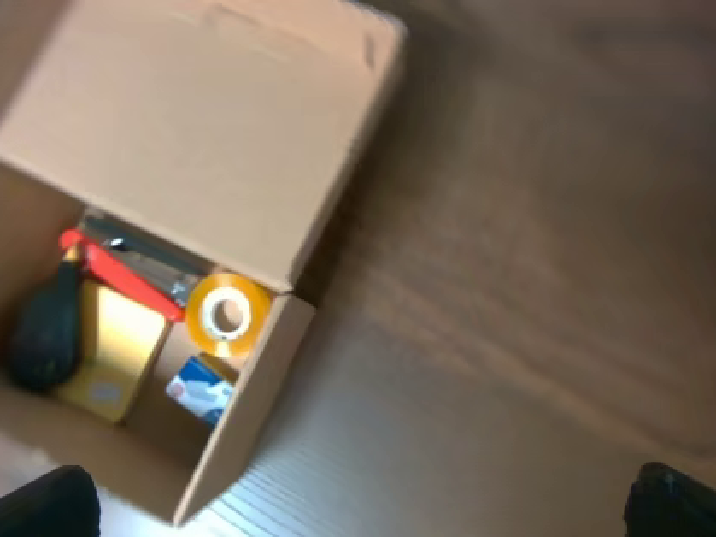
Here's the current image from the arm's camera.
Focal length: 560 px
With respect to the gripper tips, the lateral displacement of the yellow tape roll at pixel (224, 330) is 3.5 inches to the left.
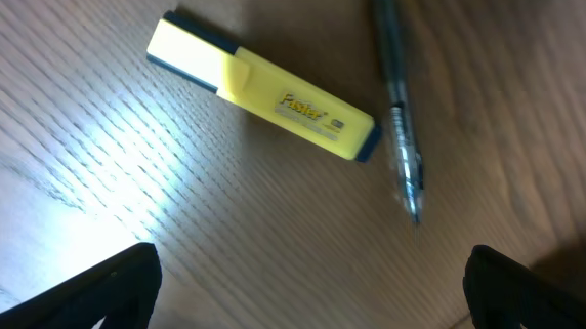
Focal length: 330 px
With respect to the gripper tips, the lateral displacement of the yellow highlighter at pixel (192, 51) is 2.0 inches to the left.
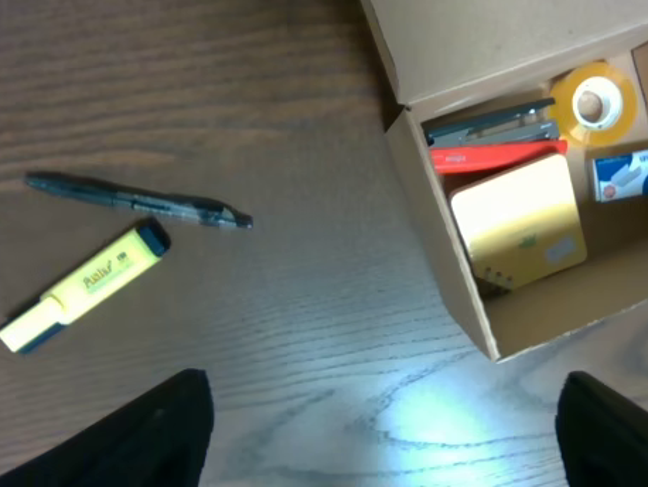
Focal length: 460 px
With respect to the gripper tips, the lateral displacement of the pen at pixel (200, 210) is 4.6 inches to the left.
